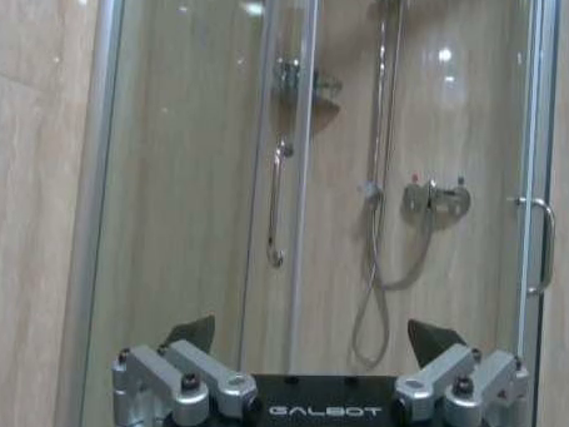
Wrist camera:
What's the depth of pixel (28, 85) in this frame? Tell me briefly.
From where the picture was taken, pixel (28, 85) is about 72.3 cm away.
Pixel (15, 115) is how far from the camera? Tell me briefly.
The camera is separated from pixel (15, 115) by 70.8 cm.
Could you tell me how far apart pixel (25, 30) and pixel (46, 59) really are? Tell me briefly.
distance from pixel (25, 30) to pixel (46, 59) is roughly 4.9 cm
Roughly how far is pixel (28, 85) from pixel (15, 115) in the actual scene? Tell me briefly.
distance from pixel (28, 85) to pixel (15, 115) is roughly 4.7 cm
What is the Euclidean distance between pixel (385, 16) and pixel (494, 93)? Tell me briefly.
The vector from pixel (385, 16) to pixel (494, 93) has a length of 44.0 cm.
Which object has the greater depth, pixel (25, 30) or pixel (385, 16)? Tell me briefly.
For pixel (25, 30) versus pixel (385, 16), the deeper object is pixel (385, 16).
